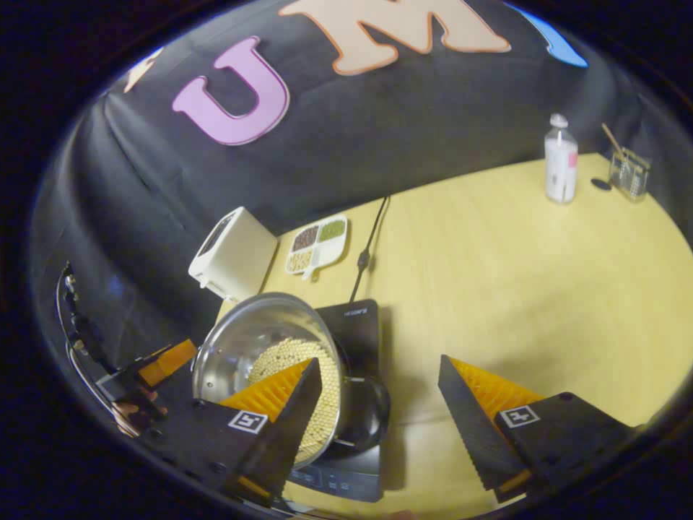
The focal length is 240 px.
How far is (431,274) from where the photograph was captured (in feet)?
1.136

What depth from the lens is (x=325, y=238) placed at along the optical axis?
53.1cm

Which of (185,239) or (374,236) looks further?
(185,239)

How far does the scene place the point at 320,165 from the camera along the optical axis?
1.552ft

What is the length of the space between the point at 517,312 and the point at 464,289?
0.088 meters

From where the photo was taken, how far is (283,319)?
278 mm

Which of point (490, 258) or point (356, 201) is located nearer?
point (490, 258)

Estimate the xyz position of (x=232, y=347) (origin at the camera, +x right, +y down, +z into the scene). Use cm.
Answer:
(-17.2, 14.2, 29.1)

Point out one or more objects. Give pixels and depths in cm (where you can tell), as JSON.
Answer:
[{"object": "cooktop", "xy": [358, 325], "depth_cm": 29.2}, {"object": "small glass holder", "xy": [629, 173]}, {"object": "pot", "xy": [253, 336], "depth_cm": 29.6}, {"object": "bottle", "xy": [560, 162]}]

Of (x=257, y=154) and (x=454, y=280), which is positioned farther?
(x=257, y=154)

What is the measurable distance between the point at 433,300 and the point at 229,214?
57.8 cm

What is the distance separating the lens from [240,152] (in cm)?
45.2

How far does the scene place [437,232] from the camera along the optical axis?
15.63 inches

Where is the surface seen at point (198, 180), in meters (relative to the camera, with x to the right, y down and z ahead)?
(-0.422, -0.252, 0.520)

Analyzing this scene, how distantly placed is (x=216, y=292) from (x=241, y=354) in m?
0.246

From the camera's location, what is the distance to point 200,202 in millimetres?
583

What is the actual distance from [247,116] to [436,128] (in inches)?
15.51

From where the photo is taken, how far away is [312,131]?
0.402 m
